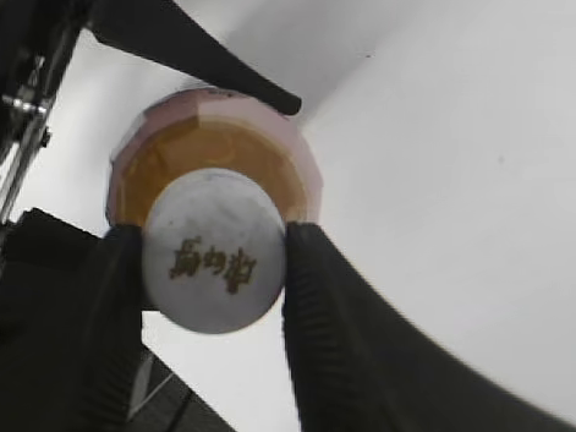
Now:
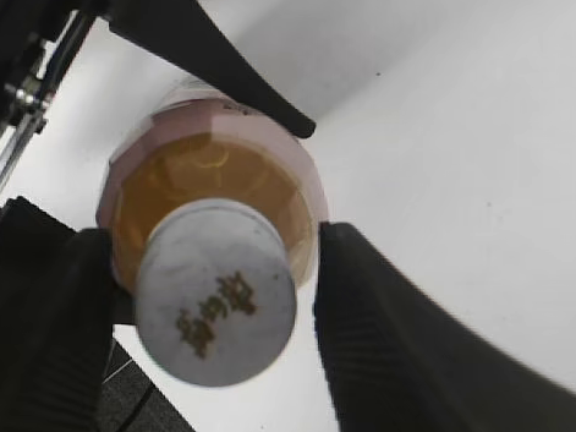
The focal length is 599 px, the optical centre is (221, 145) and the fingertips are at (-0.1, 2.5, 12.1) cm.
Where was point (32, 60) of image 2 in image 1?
[27, 74]
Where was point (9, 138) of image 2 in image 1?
[15, 153]
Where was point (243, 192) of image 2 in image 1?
[233, 163]
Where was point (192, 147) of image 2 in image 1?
[182, 132]
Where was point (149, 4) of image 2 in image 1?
[126, 7]
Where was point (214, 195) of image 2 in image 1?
[206, 166]
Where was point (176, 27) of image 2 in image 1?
[153, 26]
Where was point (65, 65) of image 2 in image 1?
[57, 76]
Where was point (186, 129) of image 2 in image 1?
[175, 116]
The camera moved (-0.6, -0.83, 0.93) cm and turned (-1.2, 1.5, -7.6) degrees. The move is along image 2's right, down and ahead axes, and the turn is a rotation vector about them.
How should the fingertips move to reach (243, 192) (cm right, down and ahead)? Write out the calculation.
In image 1: (233, 163)
Lens distortion: small
With the camera's turn undone = (233, 163) rotated by (1.2, -1.5, 7.6) degrees = (216, 151)
Disparity in y = 151 - 192 = -41 px
Pixels from centre = 151 - 145 = 6 px
Depth = (focal length × move down - pixels from centre × move ahead) / disparity = (599 × (-0.83) - 6 × 0.93) / (-41) = (-497.17 - 5.58) / (-41) = -502.75 / (-41) = 12.3 cm
Right of the camera = (x - centre x) × depth / focal length = (243 - 221) × 12.3 / 599 = 0.5 cm
Down from the camera = (y - centre y) × depth / focal length = (192 - 145) × 12.3 / 599 = 1.0 cm
Offset = (right, down, depth) - fingertips = (0.5, 1.0, 12.3) - (-0.1, 2.5, 12.1) = (0.6, -1.5, 0.2) cm
If I closed now, would that point be between the fingertips? maybe
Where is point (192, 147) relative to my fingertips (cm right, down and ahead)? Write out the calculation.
In image 1: (182, 132)
Lens distortion: small
With the camera's turn undone = (182, 132) rotated by (1.2, -1.5, 7.6) degrees = (169, 113)
Disparity in y = 113 - 147 = -34 px
Pixels from centre = 113 - 145 = -32 px
Depth = (focal length × move down - pixels from centre × move ahead) / disparity = (599 × (-0.83) - (-32) × 0.93) / (-34) = (-497.17 - (-29.76)) / (-34) = -467.41 / (-34) = 13.7 cm
Right of the camera = (x - centre x) × depth / focal length = (192 - 221) × 13.7 / 599 = -0.7 cm
Down from the camera = (y - centre y) × depth / focal length = (147 - 145) × 13.7 / 599 = 0.0 cm
Offset = (right, down, depth) - fingertips = (-0.7, 0.0, 13.7) - (-0.1, 2.5, 12.1) = (-0.6, -2.5, 1.6) cm
If I closed now, would that point be between the fingertips? no
